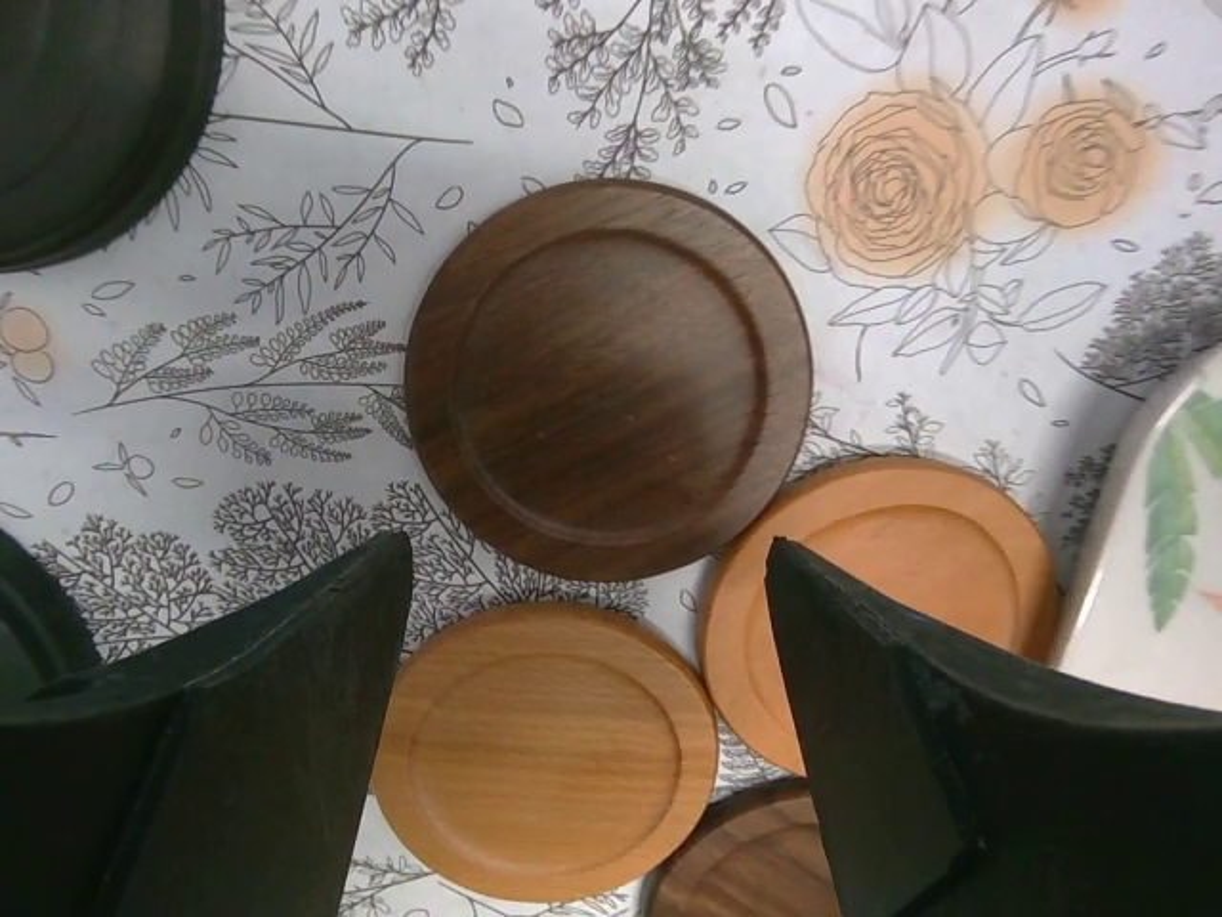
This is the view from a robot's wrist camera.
Question: Compared with the left side of the image, does the right side show more or less of the dark coaster near (107, 81)?
A: less
B: more
Answer: A

Question: Pushing the dark coaster near (107, 81) from its right side in the image, would it travel toward the edge or the middle of the photo?
A: the middle
B: the edge
Answer: B

